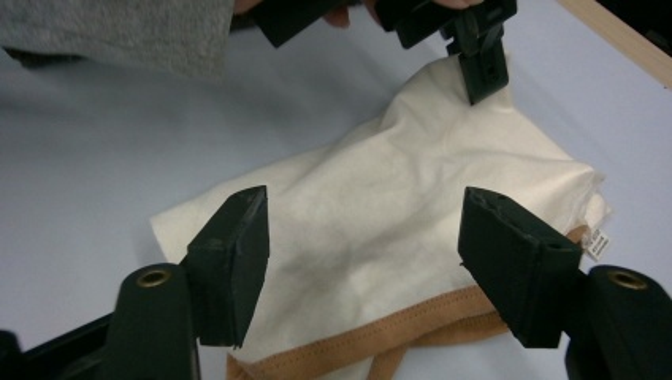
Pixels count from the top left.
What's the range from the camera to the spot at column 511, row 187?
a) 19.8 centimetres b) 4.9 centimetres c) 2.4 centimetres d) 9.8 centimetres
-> a
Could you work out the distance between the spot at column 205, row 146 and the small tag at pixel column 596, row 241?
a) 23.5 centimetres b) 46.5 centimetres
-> a
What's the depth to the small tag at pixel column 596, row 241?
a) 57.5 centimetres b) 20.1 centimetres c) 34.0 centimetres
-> b
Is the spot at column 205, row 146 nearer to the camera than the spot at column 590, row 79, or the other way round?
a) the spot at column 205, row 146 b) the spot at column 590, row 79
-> a
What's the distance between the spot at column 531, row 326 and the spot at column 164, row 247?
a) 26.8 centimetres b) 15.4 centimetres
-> b
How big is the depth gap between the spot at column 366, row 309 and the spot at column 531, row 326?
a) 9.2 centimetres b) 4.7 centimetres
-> a
